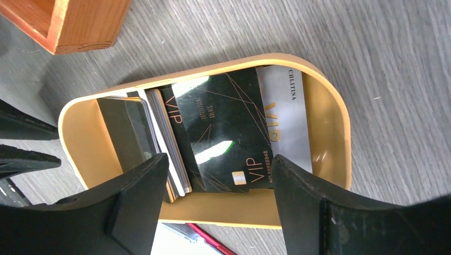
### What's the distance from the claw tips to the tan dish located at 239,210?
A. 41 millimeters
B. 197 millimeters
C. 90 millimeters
A.

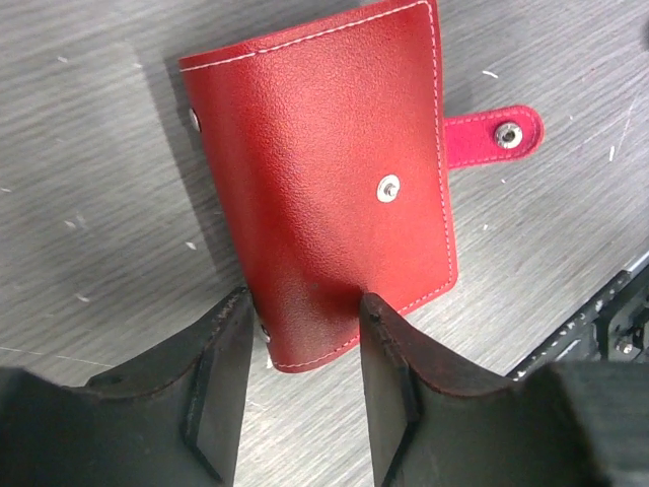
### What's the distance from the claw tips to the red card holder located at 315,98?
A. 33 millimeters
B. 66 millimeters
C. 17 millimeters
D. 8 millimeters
B.

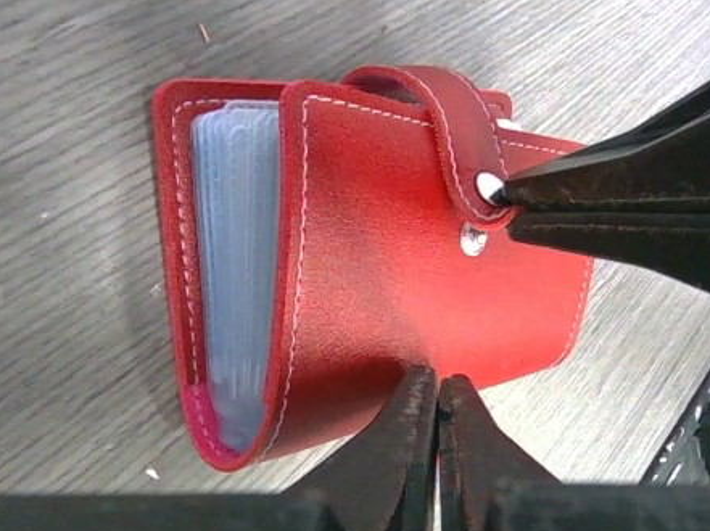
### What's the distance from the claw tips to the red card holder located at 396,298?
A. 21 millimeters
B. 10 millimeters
A.

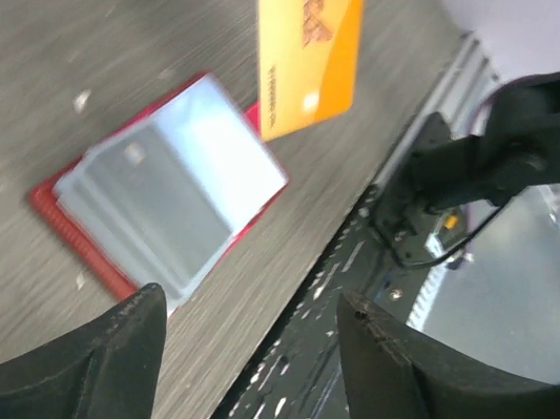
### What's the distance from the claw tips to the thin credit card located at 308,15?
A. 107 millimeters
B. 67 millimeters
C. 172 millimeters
A.

